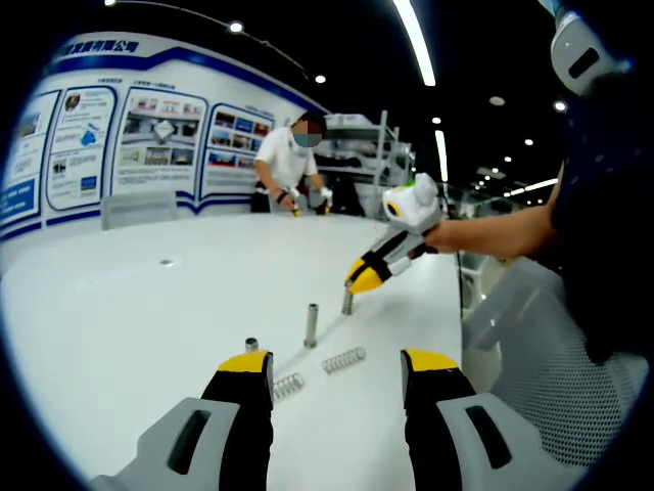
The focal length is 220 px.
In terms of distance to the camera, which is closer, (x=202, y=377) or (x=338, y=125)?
(x=202, y=377)

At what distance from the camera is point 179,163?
1674 mm

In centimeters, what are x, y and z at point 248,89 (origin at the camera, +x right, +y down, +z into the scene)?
(-104.6, -201.6, 200.1)

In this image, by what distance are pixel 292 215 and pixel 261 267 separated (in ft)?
3.314

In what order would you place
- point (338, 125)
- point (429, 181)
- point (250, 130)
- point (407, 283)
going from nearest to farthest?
point (429, 181) < point (407, 283) < point (250, 130) < point (338, 125)

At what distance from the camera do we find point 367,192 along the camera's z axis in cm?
271.2

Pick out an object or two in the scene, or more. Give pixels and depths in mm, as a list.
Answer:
- spring [344,358]: 235 mm
- pin [312,323]: 242 mm
- person [287,169]: 1404 mm

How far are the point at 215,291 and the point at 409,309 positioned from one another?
0.358 meters

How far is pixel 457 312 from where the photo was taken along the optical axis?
37.8 centimetres

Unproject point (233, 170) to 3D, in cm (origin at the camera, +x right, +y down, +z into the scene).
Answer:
(-120.5, -98.1, 231.2)

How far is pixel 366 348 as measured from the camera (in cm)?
26.3

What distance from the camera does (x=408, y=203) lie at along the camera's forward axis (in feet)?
0.925

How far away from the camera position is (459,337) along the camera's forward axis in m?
0.294

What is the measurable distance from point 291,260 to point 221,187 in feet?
7.256

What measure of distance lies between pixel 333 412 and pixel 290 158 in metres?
1.485

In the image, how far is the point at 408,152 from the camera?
3166 mm

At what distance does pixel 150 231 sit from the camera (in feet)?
2.047

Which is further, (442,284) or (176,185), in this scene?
(176,185)
